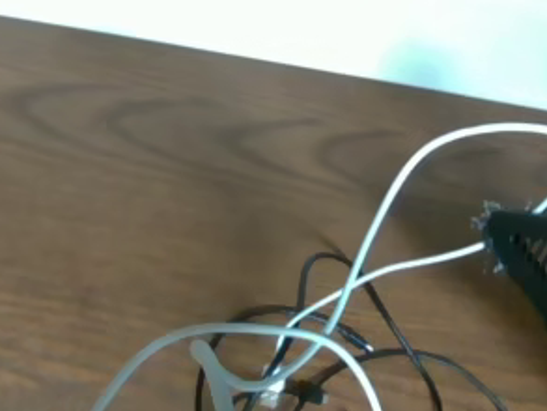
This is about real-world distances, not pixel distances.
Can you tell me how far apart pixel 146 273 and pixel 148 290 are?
0.015m

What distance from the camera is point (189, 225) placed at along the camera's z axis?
53.0 centimetres

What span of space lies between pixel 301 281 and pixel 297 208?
7.3 centimetres

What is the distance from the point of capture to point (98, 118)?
557 mm

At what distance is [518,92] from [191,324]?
0.441m

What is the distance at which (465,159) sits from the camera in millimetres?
646

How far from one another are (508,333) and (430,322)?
0.253ft

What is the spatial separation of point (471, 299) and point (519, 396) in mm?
93

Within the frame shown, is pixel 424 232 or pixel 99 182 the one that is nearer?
pixel 99 182

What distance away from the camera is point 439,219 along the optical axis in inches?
23.69

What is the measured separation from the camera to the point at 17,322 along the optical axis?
0.452m

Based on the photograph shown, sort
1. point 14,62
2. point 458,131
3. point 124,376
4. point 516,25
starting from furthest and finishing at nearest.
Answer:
point 458,131 → point 516,25 → point 14,62 → point 124,376

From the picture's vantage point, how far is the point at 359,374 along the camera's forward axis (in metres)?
0.503

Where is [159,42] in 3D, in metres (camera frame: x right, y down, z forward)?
(-0.116, -0.163, 0.617)

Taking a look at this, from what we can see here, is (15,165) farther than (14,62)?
No

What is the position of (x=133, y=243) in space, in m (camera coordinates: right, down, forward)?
(-0.120, 0.033, 0.509)

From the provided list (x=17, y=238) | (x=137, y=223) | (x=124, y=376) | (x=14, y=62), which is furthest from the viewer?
(x=14, y=62)

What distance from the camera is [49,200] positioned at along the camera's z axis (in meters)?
0.507

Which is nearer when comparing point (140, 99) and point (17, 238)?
point (17, 238)

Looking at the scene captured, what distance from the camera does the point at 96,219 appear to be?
0.510 metres

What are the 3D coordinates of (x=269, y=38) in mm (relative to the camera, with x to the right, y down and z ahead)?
(-6, -164, 616)

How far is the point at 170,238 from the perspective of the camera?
519 millimetres

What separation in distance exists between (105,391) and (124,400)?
0.056ft
